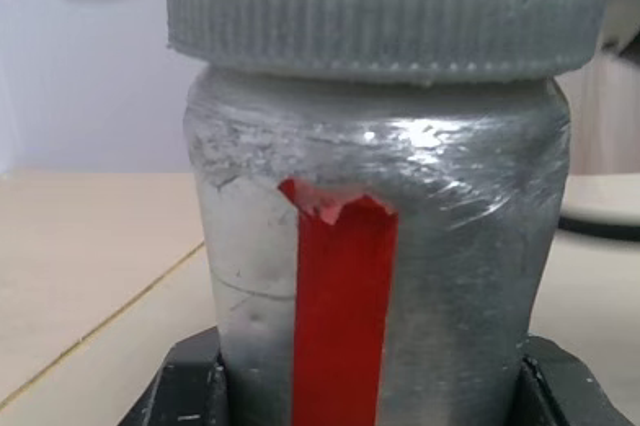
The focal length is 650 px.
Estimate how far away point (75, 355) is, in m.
0.333
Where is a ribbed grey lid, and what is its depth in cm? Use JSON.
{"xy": [350, 17], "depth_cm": 5.6}
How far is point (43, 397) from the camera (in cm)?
30.0
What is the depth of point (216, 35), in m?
0.062
